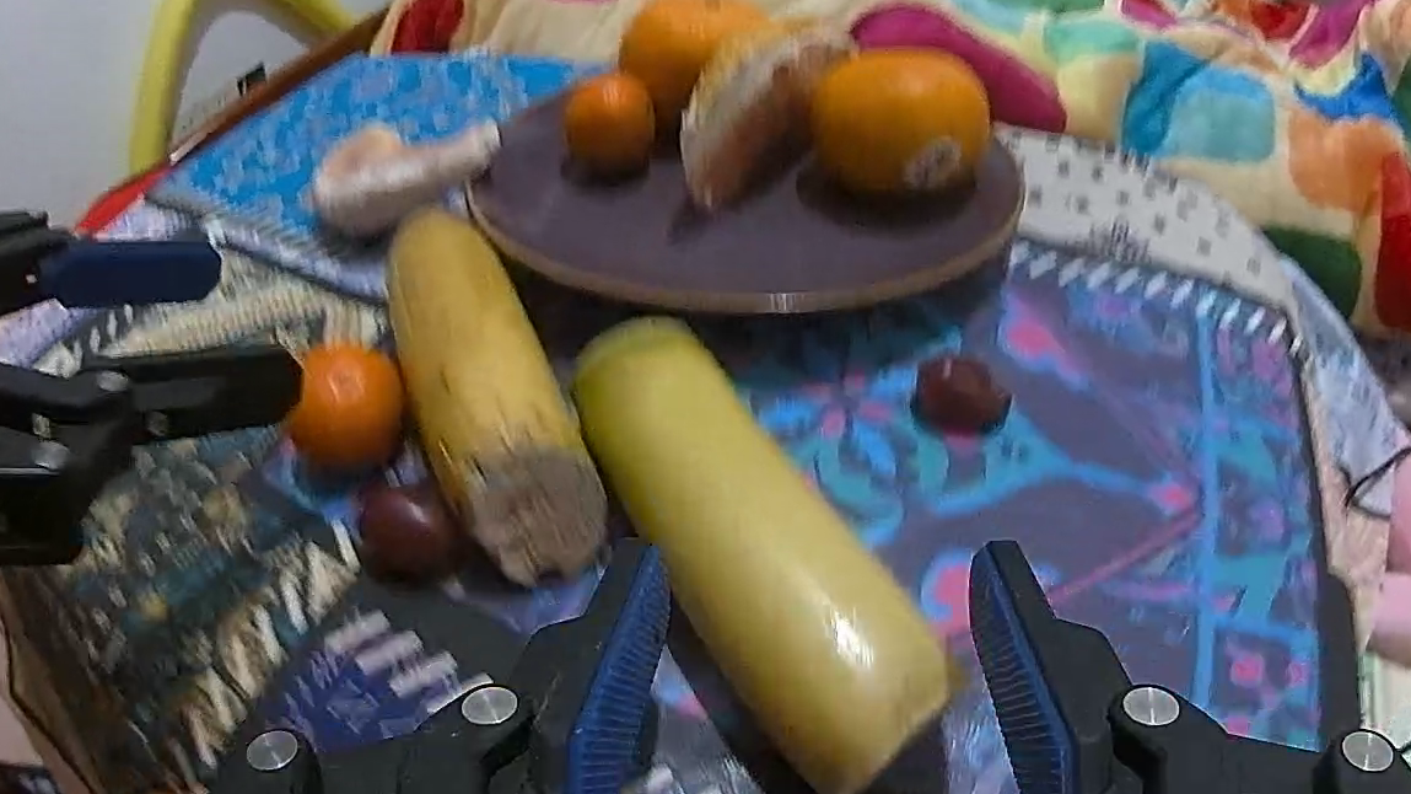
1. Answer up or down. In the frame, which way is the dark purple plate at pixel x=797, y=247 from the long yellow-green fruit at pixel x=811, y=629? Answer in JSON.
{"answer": "up"}
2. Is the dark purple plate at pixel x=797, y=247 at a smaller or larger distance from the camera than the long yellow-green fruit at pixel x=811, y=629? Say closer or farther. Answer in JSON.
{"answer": "farther"}
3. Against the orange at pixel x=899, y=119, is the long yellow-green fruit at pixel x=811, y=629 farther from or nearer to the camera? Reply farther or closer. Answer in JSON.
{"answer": "closer"}
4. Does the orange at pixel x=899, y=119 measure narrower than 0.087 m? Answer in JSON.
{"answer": true}
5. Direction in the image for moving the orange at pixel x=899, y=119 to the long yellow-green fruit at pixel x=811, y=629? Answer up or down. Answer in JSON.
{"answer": "down"}
